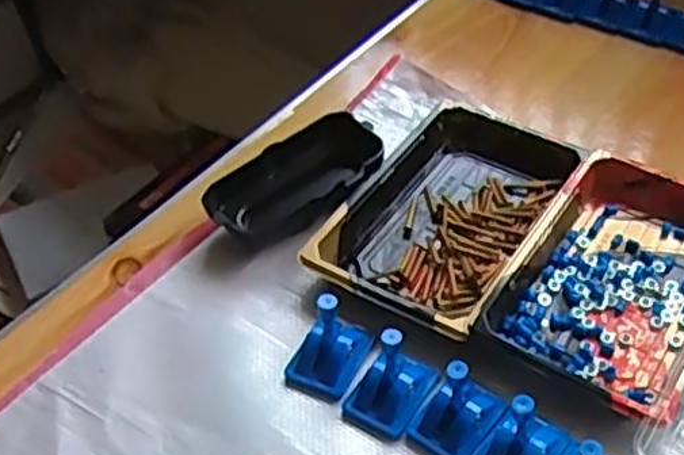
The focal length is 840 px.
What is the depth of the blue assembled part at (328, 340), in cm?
42.3
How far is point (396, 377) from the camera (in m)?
0.392
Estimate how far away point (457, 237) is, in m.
0.483
